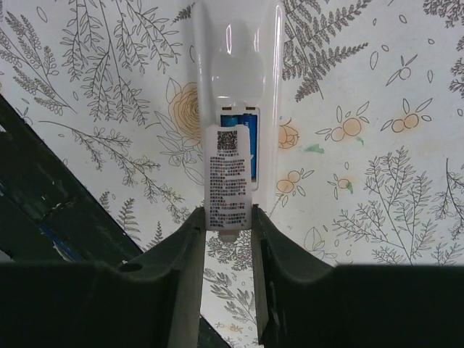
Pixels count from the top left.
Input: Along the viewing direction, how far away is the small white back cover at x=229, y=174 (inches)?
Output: 5.7
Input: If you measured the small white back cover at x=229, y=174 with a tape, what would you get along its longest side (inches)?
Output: 2.1
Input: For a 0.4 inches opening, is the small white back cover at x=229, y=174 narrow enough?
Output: Nope.
